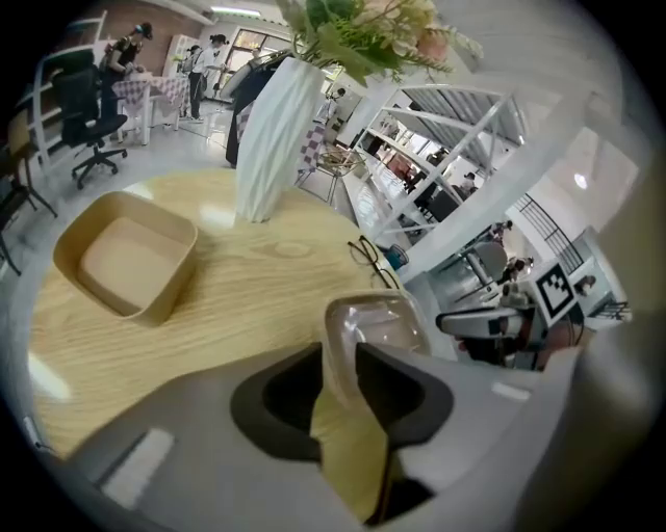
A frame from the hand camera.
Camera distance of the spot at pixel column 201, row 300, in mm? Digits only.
129
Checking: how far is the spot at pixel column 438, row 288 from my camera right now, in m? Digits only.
1.517
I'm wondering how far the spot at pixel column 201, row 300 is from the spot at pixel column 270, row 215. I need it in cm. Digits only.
15.7
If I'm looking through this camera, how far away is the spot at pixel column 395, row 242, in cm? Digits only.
178.5
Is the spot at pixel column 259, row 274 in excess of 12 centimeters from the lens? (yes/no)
Yes.
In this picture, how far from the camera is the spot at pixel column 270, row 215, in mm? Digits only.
230
